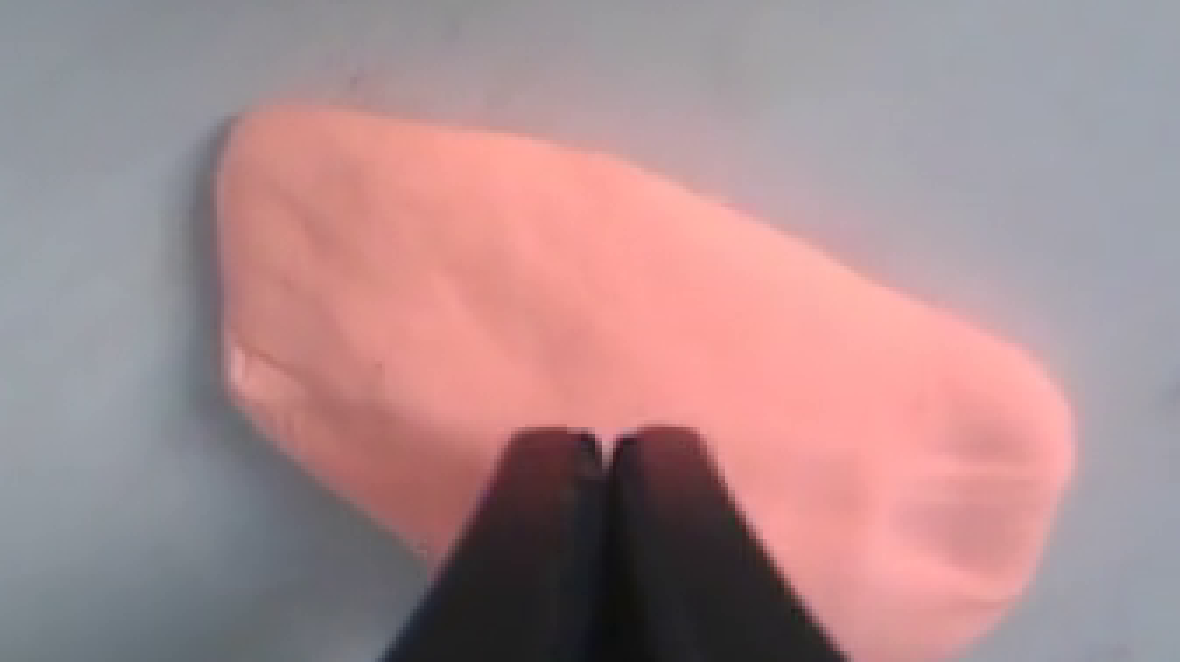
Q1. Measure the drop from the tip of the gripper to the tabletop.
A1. 1.1 inches.

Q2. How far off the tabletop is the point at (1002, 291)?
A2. 0.0 inches.

